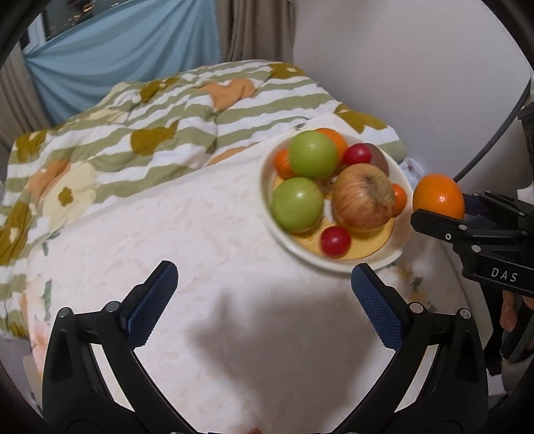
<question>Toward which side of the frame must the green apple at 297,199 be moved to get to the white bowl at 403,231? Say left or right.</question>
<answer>Right.</answer>
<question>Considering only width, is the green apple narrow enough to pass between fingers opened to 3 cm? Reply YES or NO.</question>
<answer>NO.</answer>
